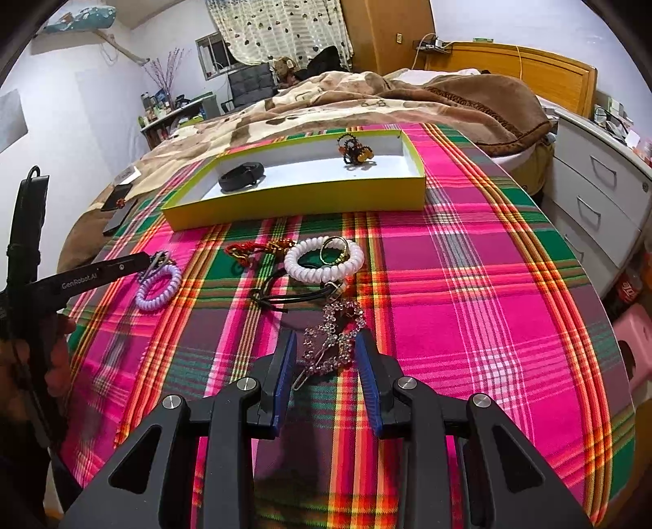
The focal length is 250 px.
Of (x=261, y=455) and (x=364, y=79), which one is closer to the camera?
(x=261, y=455)

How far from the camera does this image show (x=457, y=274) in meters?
0.153

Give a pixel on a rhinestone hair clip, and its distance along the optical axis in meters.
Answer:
(332, 340), 0.128 meters

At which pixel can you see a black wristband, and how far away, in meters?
(241, 176), 0.283 meters

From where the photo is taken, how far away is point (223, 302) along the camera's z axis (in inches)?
6.77

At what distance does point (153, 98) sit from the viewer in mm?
1708

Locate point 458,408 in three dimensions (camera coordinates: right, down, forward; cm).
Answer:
(4.5, 4.6, 6.7)

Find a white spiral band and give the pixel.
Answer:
(324, 261)

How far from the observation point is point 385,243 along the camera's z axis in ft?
0.605

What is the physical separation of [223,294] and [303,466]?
0.433 feet

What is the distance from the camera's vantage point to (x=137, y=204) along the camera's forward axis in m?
0.575

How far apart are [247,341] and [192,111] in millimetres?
2658

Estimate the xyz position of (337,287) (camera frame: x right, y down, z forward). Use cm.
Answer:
(0.8, 0.9, 14.8)

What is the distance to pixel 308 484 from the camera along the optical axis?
0.084 meters

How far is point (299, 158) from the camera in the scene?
1.063 feet

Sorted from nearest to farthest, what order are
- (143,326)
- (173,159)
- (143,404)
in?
(143,404) → (143,326) → (173,159)

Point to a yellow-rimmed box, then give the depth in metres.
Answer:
(294, 202), 0.216 metres

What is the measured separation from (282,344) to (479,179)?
0.889 feet

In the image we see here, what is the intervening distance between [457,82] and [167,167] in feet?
3.616

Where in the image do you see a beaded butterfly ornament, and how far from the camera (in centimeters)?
(353,151), 27.7 centimeters

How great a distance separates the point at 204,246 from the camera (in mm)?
226

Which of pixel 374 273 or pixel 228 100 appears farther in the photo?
pixel 228 100

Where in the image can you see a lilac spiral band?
(160,287)
